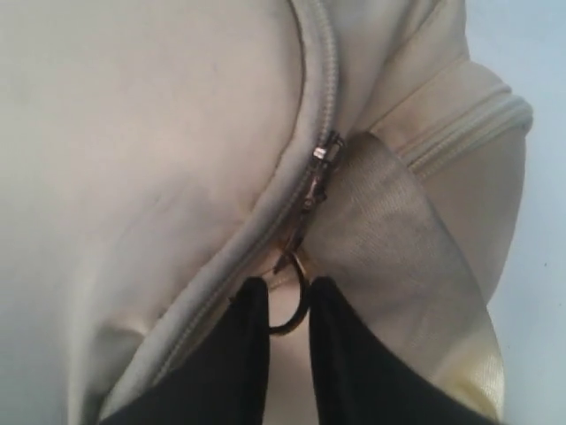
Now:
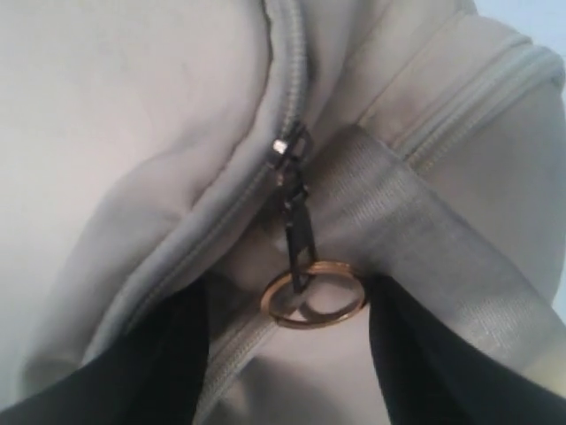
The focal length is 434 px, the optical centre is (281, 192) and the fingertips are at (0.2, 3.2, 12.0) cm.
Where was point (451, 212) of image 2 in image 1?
[437, 216]
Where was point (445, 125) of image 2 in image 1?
[440, 145]
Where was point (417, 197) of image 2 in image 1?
[415, 198]
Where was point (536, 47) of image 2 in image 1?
[514, 97]
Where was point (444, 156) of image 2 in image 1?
[436, 170]
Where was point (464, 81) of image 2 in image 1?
[458, 114]
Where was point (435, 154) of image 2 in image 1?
[429, 168]
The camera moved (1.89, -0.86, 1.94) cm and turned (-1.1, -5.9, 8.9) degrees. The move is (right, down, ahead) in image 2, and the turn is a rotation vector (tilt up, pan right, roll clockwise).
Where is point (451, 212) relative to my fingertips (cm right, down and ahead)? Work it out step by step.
Same point in image 1: (437, 216)
Lens distortion: small
Corrected for the turn = (437, 216) rotated by (1.1, 5.9, -8.9) degrees = (491, 179)
Parallax in x = 491 - 451 = 40 px
Pixels from centre = 491 - 281 = 210 px
Depth = (focal length × move right - pixels from centre × move ahead) / parallax = (434 × 1.89 - 210 × 1.94) / 40 = (820.26 - 407.4) / 40 = 412.86 / 40 = 10.3 cm
Right of the camera = (x - centre x) × depth / focal length = (451 - 281) × 10.3 / 434 = 4.0 cm
Down from the camera = (y - centre y) × depth / focal length = (212 - 192) × 10.3 / 434 = 0.5 cm
Offset = (right, down, depth) - fingertips = (4.0, 0.5, 10.3) - (0.2, 3.2, 12.0) = (3.8, -2.7, -1.7) cm
Between the fingers? no
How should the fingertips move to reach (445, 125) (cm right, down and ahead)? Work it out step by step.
Same point in image 1: (440, 145)
Lens distortion: small
Corrected for the turn = (440, 145) rotated by (1.1, 5.9, -8.9) degrees = (483, 106)
Parallax in x = 483 - 445 = 38 px
Pixels from centre = 483 - 281 = 202 px
Depth = (focal length × move right - pixels from centre × move ahead) / parallax = (434 × 1.89 - 202 × 1.94) / 38 = (820.26 - 391.88) / 38 = 428.38 / 38 = 11.3 cm
Right of the camera = (x - centre x) × depth / focal length = (445 - 281) × 11.3 / 434 = 4.3 cm
Down from the camera = (y - centre y) × depth / focal length = (125 - 192) × 11.3 / 434 = -1.7 cm
Offset = (right, down, depth) - fingertips = (4.3, -1.7, 11.3) - (0.2, 3.2, 12.0) = (4.1, -4.9, -0.7) cm
Between the fingers? no
